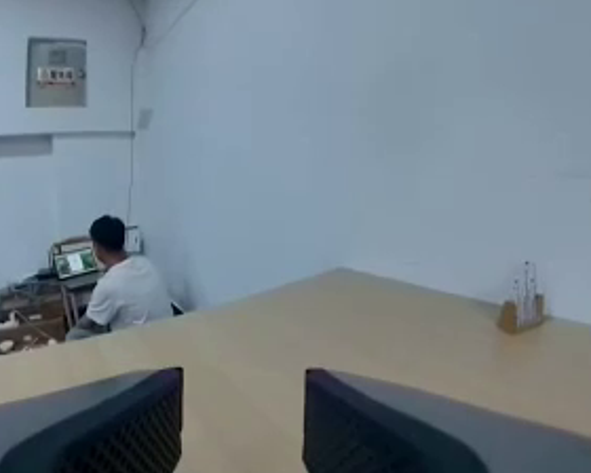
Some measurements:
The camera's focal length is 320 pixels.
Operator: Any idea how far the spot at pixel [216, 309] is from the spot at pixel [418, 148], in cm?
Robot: 62.8 cm
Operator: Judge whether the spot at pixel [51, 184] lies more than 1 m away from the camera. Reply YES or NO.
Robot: YES
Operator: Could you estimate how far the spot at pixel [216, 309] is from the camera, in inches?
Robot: 27.8 in
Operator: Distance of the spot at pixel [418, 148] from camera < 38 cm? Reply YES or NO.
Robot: NO
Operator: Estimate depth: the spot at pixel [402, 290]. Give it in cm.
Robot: 81.2 cm
